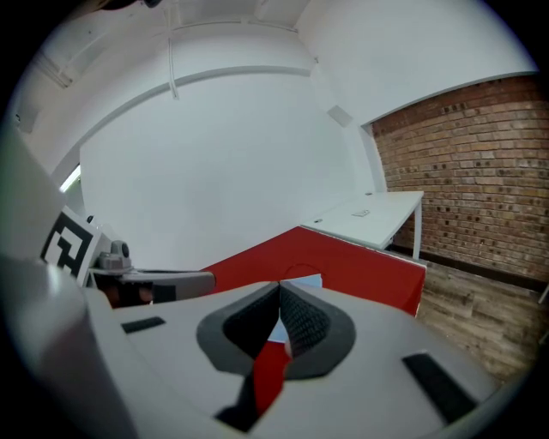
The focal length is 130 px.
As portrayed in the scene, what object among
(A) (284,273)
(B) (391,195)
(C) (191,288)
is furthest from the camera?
(B) (391,195)

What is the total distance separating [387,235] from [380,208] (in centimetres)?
36.7

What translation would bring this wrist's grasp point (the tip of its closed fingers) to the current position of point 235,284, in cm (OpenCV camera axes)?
(-17.7, 24.6, 41.7)

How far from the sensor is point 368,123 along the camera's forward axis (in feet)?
2.985

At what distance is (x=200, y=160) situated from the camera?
2.401 feet

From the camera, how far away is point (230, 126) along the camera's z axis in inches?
30.44

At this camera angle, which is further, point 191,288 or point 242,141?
point 242,141

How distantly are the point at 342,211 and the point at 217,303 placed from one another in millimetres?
1036

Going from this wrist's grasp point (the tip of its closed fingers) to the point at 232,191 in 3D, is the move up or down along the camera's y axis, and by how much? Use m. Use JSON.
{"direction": "up", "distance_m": 0.220}

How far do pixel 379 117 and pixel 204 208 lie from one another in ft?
5.207

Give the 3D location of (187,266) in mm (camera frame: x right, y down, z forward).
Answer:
(-601, 331, 739)

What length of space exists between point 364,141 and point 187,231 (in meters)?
1.648

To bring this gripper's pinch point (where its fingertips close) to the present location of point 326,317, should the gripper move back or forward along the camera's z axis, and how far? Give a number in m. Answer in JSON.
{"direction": "back", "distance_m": 0.048}

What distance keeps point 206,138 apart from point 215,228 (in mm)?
612

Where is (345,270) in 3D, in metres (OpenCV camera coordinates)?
(0.231, 0.181, 0.391)

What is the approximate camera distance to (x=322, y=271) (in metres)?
0.431

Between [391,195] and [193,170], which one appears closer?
[193,170]

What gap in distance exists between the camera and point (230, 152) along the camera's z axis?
2.592 ft

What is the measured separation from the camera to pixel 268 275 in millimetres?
517

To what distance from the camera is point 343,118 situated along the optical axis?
39.50 inches

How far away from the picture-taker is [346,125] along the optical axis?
1049mm

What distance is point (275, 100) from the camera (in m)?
0.861

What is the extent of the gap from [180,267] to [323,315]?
98.7 centimetres

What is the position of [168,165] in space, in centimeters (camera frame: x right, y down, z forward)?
(-70.4, -33.2, 66.4)

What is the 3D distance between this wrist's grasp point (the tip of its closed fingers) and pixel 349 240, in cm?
57.6

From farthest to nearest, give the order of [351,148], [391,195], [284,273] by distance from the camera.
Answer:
[351,148] → [391,195] → [284,273]

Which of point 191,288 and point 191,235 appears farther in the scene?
point 191,235
